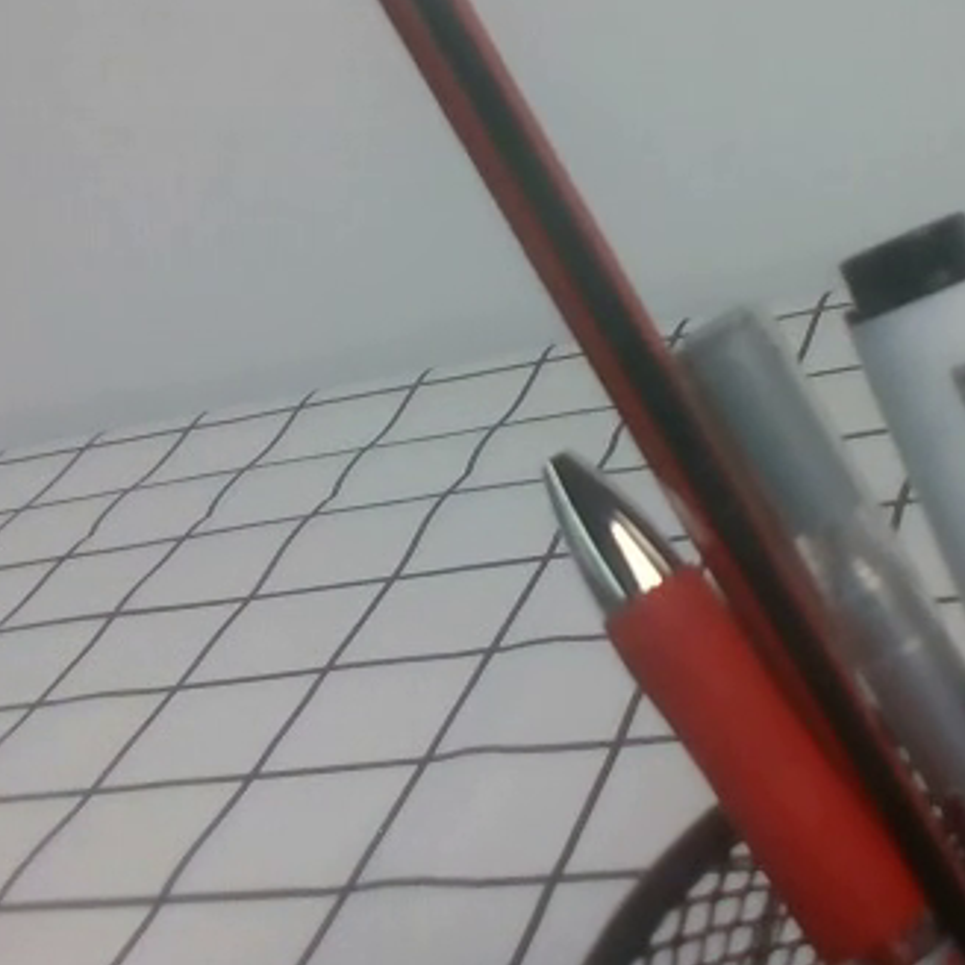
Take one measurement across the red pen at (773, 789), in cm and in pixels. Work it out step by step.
Real span ≈ 1.0 cm
Opposite edges: (732, 816), (823, 757)
Span in pixels = √((823 − 732)² + (816 − 757)²) = 108 px
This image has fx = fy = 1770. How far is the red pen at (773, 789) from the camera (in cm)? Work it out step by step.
Distance from the camera = focal length × real span ÷ span in pixels = 1770 × 1.0 ÷ 108 = 16.4 cm
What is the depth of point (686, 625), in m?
0.168
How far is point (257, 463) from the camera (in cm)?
60.1
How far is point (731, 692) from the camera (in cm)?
16.6
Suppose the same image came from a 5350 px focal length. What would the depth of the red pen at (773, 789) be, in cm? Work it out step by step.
Distance from the camera = focal length × real span ÷ span in pixels = 5350 × 1.0 ÷ 108 = 49.5 cm
